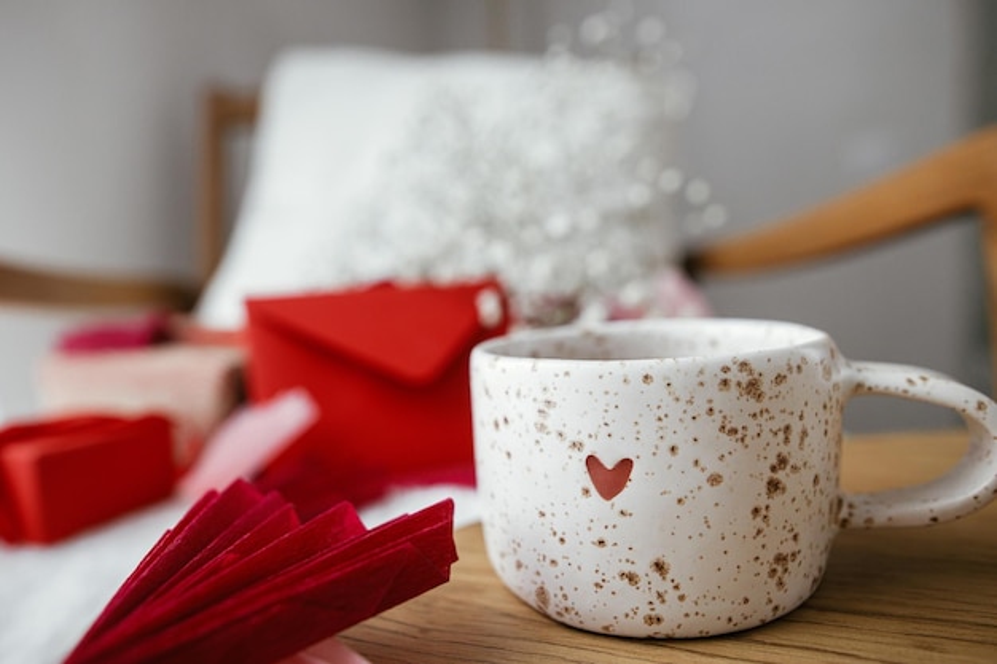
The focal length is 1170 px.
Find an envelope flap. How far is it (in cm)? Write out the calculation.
Location: (390, 325)
Opposite edges: (250, 322), (502, 325)
Size in pixels = √((502 - 250)² + (325 - 322)²) = 252 px
Real size ≈ 17.0 cm
Depth = focal length · real size / size in pixels = 1170 · 17.0 / 252 = 78.9 cm
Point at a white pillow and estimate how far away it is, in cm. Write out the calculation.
Location: (451, 177)
Opposite edges: (246, 196), (666, 167)
Size in pixels = √((666 - 246)² + (196 - 167)²) = 421 px
Real size ≈ 38.6 cm
Depth = focal length · real size / size in pixels = 1170 · 38.6 / 421 = 107.3 cm
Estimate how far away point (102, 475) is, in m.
0.758
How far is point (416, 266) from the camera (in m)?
0.970
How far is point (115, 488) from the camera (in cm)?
76.7
